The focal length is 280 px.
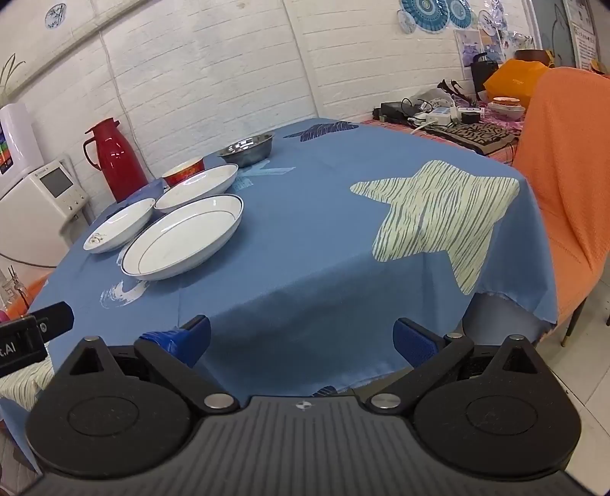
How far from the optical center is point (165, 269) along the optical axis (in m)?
0.27

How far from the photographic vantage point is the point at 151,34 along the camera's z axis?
68.4cm

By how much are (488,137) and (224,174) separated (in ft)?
2.33

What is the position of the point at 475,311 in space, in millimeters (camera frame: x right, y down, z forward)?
(316, 115, 451)

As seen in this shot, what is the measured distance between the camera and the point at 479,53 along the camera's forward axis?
104.5 cm

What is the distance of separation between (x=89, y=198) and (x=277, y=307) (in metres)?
1.05

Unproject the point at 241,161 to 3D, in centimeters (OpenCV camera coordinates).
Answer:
(-13.8, -19.2, 59.5)

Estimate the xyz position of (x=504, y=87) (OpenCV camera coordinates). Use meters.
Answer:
(0.837, -0.678, 0.827)

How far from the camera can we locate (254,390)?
0.26 metres

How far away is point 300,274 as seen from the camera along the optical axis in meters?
0.25

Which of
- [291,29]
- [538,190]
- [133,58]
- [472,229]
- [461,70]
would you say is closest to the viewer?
[472,229]

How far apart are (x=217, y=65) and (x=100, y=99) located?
1.514 feet

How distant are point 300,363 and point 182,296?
5.41 inches

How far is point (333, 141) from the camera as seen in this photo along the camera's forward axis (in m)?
0.60

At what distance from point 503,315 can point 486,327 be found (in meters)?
0.05

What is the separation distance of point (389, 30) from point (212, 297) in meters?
1.26

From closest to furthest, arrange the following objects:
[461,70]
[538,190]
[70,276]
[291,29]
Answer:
[70,276] → [538,190] → [291,29] → [461,70]

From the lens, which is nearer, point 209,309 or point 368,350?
point 209,309

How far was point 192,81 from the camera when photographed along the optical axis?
0.83 metres

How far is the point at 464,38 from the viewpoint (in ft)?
3.25

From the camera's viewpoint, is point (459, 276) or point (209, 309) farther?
point (459, 276)

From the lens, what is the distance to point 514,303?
36.8cm

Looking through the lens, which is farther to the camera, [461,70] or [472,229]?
[461,70]
